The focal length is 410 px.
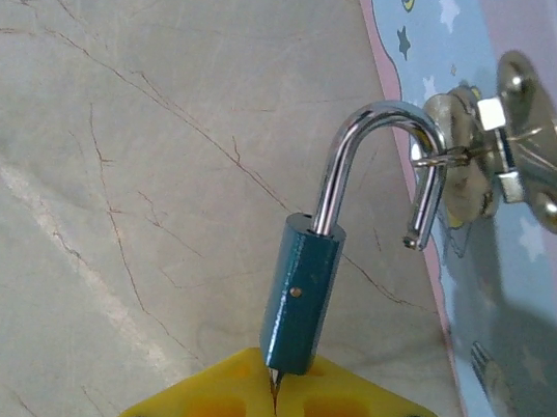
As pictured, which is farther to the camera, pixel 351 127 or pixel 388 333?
pixel 388 333

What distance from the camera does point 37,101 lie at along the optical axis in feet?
0.380

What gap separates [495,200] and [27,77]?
0.124 meters

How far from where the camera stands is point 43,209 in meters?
0.117

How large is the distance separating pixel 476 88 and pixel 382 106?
16 millimetres

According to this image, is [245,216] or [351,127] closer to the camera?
[351,127]

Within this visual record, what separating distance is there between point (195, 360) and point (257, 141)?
66 mm

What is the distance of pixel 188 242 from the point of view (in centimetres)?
11.7

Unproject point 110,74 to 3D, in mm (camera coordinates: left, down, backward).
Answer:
(48, -38, -115)

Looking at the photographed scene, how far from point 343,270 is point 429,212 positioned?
42 millimetres

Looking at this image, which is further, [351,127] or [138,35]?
[138,35]

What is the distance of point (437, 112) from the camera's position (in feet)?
0.259

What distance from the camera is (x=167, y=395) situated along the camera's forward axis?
2.74 inches

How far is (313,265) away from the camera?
0.239 ft

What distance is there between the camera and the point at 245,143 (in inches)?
4.51

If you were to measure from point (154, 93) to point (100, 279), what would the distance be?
56mm

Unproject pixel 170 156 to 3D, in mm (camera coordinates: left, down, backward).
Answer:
(31, -15, -115)

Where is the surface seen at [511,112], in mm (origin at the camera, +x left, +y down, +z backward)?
(-34, -14, -59)

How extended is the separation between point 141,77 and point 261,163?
0.137ft

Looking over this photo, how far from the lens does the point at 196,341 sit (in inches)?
4.64

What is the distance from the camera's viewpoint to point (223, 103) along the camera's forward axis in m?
0.114
